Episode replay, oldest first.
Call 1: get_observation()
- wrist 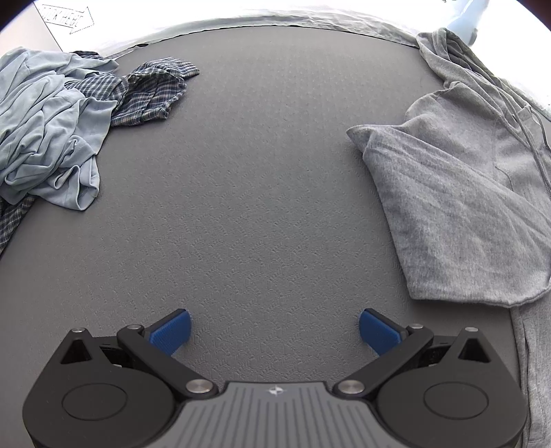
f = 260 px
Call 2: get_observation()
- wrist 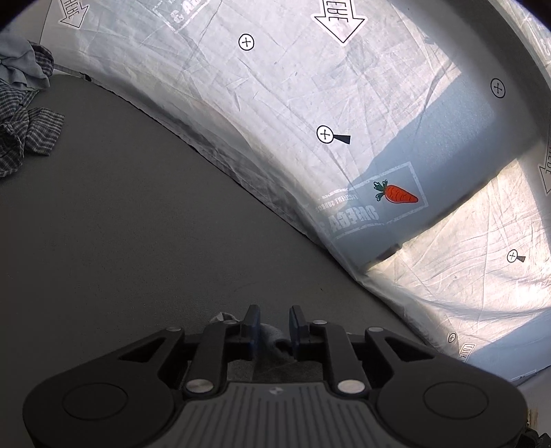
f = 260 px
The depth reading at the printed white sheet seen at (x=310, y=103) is 32.7 cm.
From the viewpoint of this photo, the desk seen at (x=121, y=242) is 22.9 cm away.
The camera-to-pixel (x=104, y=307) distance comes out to 18.5 cm.
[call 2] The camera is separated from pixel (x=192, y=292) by 25.2 cm.
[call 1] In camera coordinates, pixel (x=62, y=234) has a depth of 17.7 cm.
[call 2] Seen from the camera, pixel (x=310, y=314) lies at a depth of 33.8 cm.
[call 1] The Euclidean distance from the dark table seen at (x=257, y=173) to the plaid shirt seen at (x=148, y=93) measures 18.4 cm.
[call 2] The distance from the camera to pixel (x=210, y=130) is 39.6 cm.
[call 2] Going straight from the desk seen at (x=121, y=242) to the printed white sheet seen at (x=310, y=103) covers 30.7 cm.
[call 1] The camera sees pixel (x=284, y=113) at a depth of 22.3 cm.
